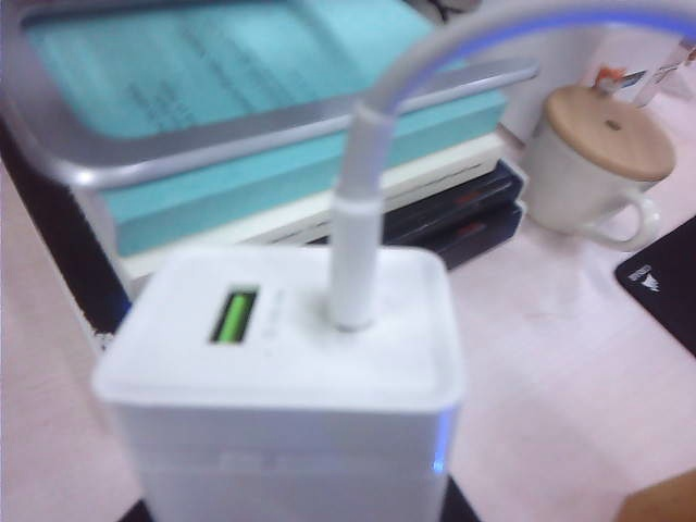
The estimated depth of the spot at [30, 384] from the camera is 23.4 cm.
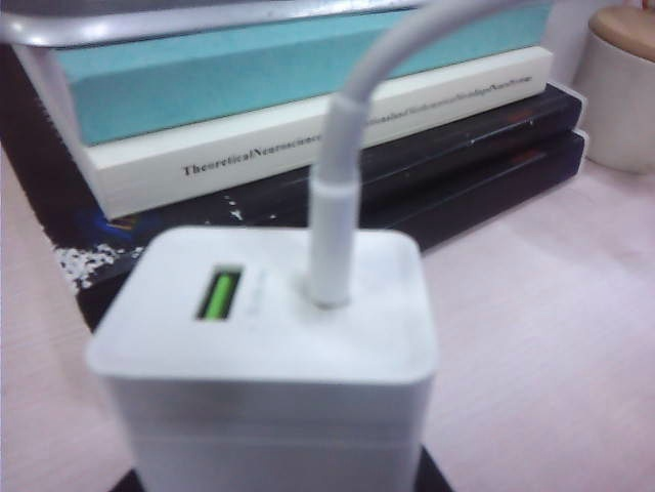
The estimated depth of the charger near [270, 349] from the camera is 6.4 cm.
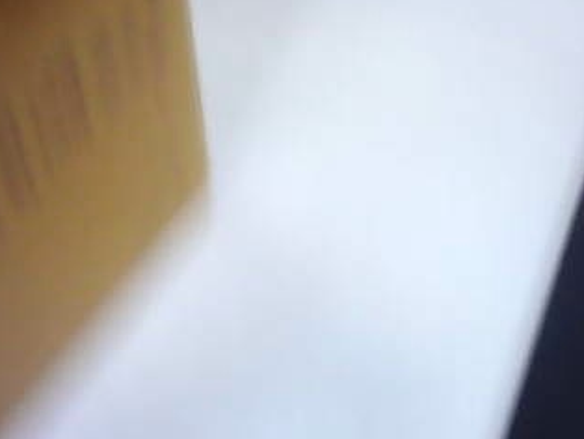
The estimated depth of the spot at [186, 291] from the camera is 18.4 cm.
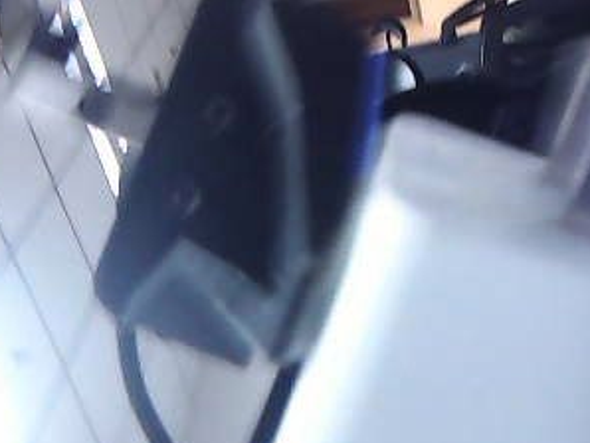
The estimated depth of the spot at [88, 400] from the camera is 392.7 cm.
